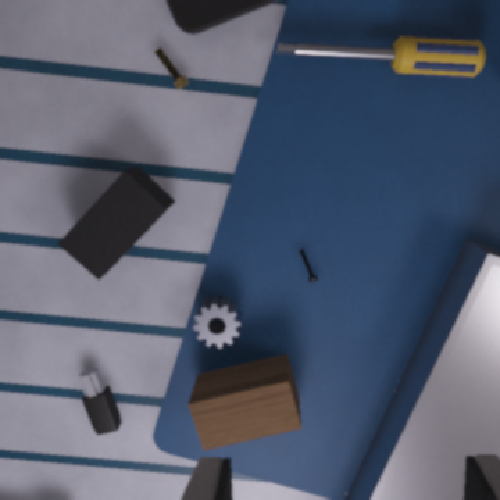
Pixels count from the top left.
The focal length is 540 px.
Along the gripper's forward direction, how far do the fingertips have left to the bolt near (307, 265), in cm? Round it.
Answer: about 22 centimeters
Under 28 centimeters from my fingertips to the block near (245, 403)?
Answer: yes
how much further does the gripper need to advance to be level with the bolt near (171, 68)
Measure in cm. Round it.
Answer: about 22 centimeters
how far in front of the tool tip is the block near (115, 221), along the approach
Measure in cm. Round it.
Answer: about 20 centimeters
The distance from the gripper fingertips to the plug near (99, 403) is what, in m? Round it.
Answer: about 0.27 meters
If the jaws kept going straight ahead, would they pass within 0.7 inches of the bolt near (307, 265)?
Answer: yes
